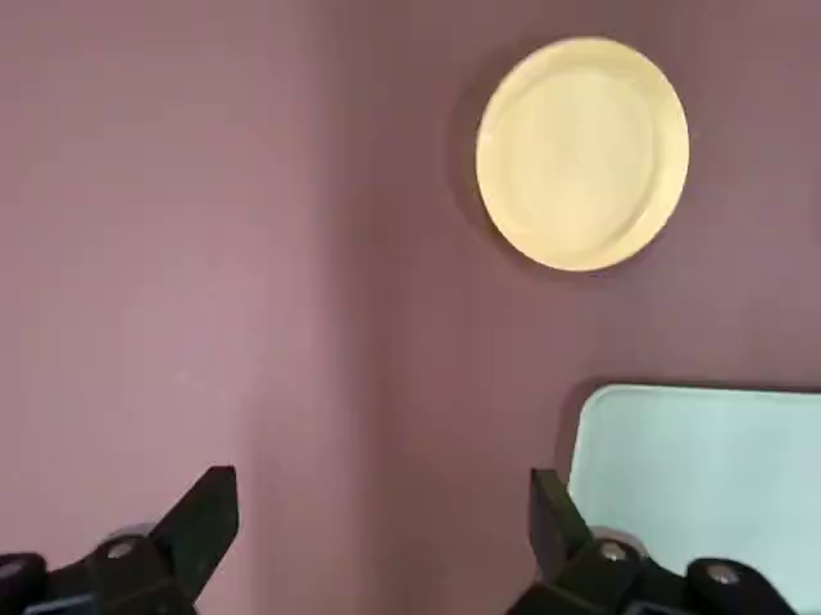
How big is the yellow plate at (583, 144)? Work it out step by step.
True size ≈ 18.6 cm
Edges: (582, 39), (582, 269)
Size in the image = 269 - 39 = 230 px
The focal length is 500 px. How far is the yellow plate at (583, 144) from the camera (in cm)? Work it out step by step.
Distance = focal length * true size / size in the image = 500 * 18.6 / 230 = 40.4 cm
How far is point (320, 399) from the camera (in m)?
0.443
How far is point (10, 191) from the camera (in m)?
0.381
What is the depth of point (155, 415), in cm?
42.8
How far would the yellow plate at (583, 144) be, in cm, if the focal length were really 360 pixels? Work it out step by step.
Distance = focal length * true size / size in the image = 360 * 18.6 / 230 = 29.1 cm
